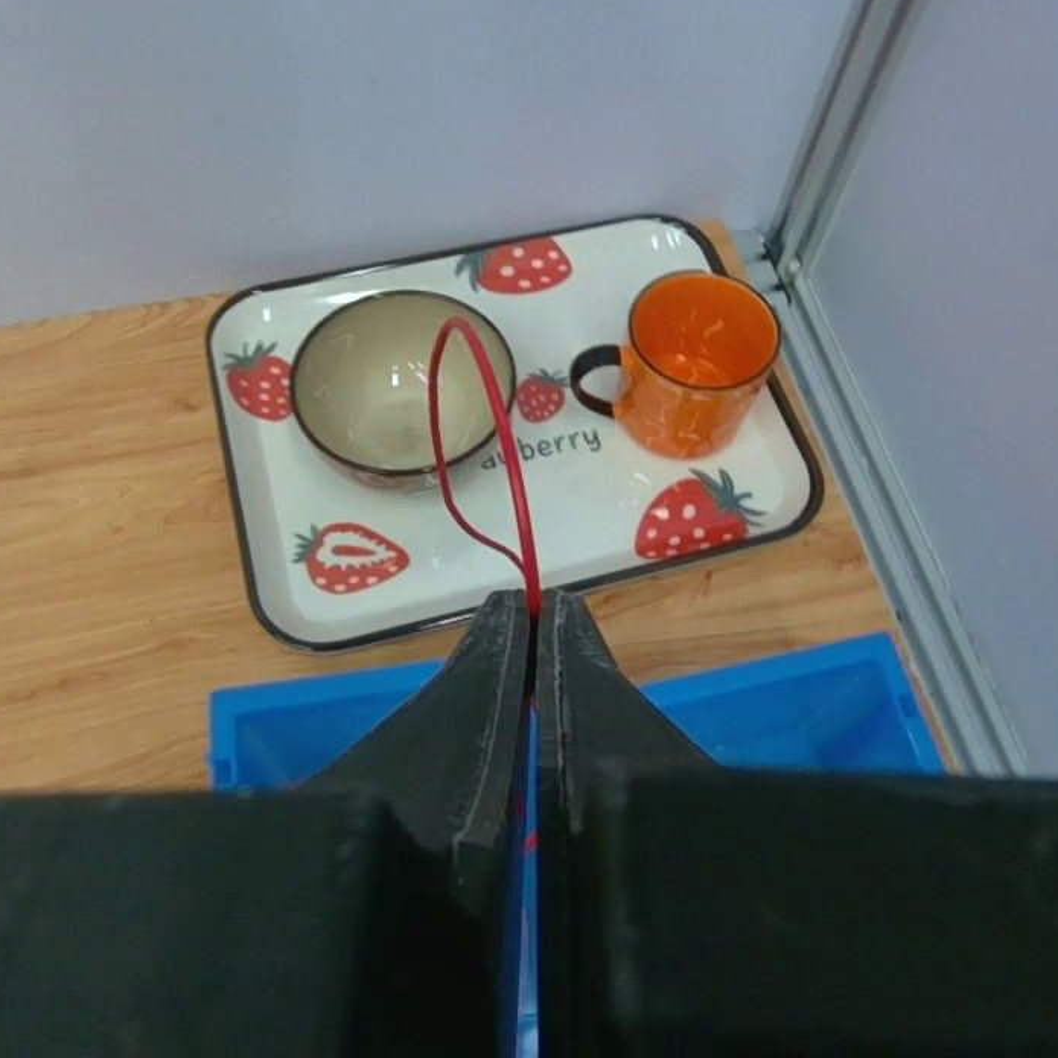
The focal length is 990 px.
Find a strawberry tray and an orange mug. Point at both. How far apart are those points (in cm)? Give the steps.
Strawberry tray: at (369, 573), depth ≈ 58.0 cm
Orange mug: at (701, 352), depth ≈ 60.1 cm
Offset in the image plane ≈ 24.0 cm
Depth offset = 60.1 - 58.0 = 2.1 cm
Total distance = sqrt(offset in the image plane^2 + depth offset^2) = sqrt(24.0^2 + 2.1^2) = 24.1 cm
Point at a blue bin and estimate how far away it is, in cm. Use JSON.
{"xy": [809, 710], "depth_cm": 49.3}
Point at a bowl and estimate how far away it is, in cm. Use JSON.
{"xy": [369, 344], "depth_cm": 59.6}
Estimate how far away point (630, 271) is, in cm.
69.2
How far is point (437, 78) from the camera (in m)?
0.566
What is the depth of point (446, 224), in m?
0.671
